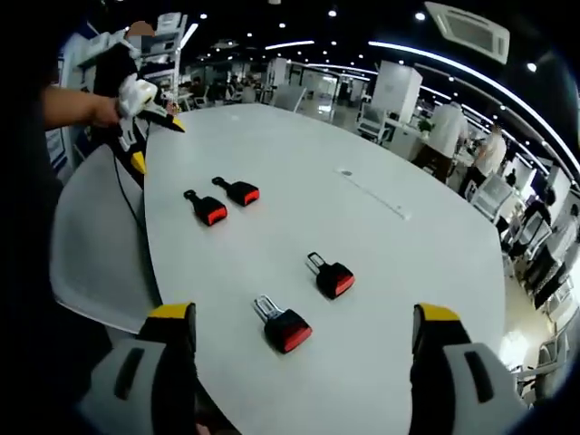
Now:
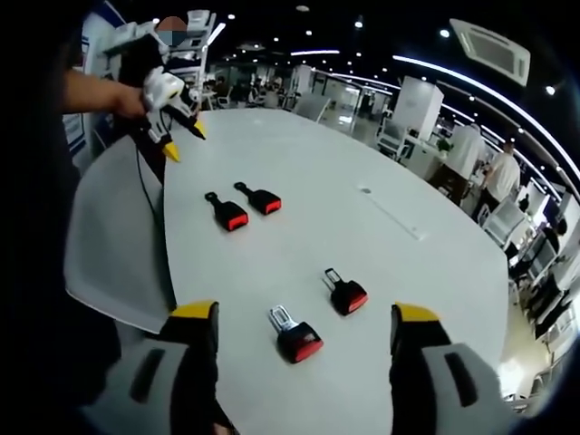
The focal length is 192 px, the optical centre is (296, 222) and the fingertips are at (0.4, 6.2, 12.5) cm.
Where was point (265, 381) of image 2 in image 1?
[257, 374]
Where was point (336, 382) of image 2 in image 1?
[330, 369]
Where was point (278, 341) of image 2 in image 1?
[265, 331]
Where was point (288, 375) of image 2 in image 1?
[279, 366]
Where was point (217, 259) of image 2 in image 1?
[199, 254]
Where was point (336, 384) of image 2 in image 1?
[330, 371]
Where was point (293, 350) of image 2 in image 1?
[281, 340]
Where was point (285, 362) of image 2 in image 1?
[275, 353]
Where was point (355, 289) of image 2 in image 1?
[341, 271]
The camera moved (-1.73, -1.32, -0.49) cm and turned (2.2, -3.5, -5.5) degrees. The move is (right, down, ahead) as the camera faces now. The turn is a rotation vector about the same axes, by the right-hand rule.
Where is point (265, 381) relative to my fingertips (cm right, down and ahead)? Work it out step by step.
In image 1: (257, 374)
Lens distortion: too large to triangulate
Depth by eye ≈ 17.8 cm
Right of the camera ≈ -3.9 cm
Down from the camera ≈ 20.3 cm
Offset = (right, down, depth) − fingertips = (-3.9, 20.3, 17.8) − (0.4, 6.2, 12.5) = (-4.3, 14.1, 5.3) cm
Between the fingers? no
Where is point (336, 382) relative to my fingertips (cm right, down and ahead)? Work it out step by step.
In image 1: (330, 369)
Lens distortion: too large to triangulate
Depth by eye ≈ 18.7 cm
Right of the camera ≈ 5.4 cm
Down from the camera ≈ 21.7 cm
Offset = (right, down, depth) − fingertips = (5.4, 21.7, 18.7) − (0.4, 6.2, 12.5) = (5.0, 15.5, 6.2) cm
Between the fingers? no
